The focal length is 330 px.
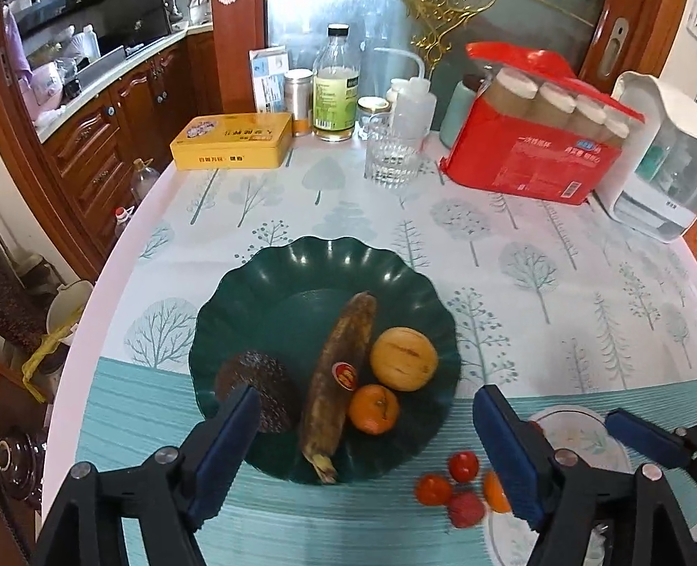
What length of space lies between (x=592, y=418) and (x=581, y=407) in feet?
0.07

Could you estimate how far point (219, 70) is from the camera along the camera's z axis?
488mm

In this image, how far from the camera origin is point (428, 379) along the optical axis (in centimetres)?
26.0

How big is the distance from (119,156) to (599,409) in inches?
67.38

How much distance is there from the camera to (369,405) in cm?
23.8

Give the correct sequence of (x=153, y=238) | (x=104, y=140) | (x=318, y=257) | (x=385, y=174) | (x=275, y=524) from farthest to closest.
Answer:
(x=104, y=140) → (x=385, y=174) → (x=153, y=238) → (x=318, y=257) → (x=275, y=524)

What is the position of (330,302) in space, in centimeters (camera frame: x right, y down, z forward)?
(-1.8, 1.9, 32.6)

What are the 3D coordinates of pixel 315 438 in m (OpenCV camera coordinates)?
(-0.024, 0.108, 0.210)

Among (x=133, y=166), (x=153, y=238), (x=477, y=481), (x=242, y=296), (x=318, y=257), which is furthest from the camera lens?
(x=133, y=166)

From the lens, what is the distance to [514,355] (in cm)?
30.8

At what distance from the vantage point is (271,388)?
0.22m

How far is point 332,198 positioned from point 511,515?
41.9 centimetres

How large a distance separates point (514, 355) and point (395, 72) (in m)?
0.52

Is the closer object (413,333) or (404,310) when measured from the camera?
(413,333)

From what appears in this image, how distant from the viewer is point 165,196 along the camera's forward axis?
42.8 cm

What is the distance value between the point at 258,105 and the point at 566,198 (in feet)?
1.84

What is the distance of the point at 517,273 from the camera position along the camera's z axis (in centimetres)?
37.4

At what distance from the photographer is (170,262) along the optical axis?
355 millimetres

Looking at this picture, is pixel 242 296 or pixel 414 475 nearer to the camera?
pixel 414 475

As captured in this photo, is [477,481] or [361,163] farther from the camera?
[361,163]

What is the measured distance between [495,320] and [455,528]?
219 mm

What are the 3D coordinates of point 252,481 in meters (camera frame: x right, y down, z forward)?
(-0.081, 0.161, 0.228)

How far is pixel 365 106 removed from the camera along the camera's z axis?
483 millimetres
